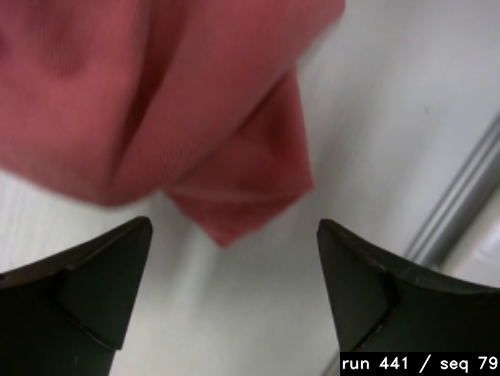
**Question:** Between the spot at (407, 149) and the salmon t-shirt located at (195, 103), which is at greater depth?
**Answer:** the spot at (407, 149)

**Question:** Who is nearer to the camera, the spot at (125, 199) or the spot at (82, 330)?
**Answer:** the spot at (82, 330)

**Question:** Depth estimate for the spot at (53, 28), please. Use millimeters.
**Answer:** 117 mm

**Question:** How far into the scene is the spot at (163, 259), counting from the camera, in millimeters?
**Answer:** 167 mm

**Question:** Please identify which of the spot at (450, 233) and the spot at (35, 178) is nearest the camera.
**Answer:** the spot at (35, 178)

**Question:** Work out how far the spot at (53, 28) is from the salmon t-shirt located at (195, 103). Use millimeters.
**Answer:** 60 mm

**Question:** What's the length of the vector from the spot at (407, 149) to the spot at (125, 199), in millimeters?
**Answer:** 147 mm

